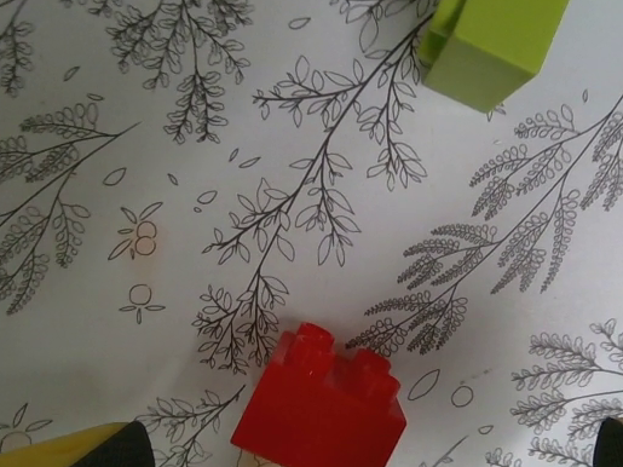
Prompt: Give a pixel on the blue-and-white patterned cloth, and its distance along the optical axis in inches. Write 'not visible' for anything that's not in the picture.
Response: not visible

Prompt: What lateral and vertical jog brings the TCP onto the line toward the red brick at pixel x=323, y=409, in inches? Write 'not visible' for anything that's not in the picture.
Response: left: 0.4; up: 0.1

